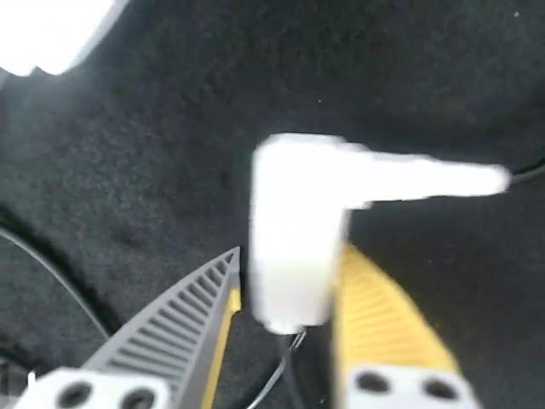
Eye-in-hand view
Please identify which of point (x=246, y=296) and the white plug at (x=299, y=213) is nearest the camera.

The white plug at (x=299, y=213).

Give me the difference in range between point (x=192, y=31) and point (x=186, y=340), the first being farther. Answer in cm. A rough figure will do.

3 cm.

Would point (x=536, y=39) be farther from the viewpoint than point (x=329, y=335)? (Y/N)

N.

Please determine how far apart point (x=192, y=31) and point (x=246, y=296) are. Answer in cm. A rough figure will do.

9 cm.

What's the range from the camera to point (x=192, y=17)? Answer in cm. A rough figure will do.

12 cm.

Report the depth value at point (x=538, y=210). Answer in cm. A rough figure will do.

12 cm.

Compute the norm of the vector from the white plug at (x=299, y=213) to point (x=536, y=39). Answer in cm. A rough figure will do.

9 cm.

